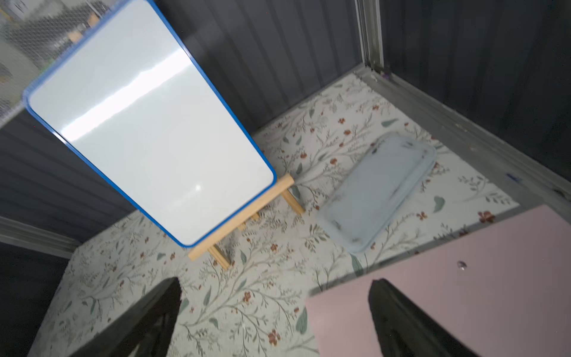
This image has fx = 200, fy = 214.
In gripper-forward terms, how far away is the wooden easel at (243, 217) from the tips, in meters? 0.208m
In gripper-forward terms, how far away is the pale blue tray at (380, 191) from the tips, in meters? 0.204m
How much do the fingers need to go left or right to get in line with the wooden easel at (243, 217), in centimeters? left by 5.9cm
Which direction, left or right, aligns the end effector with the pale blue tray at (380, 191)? right
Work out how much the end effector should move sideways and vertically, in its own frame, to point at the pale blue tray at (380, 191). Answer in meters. right by 0.158m, down by 0.071m
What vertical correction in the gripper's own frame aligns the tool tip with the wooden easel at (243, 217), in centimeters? down by 12.0cm
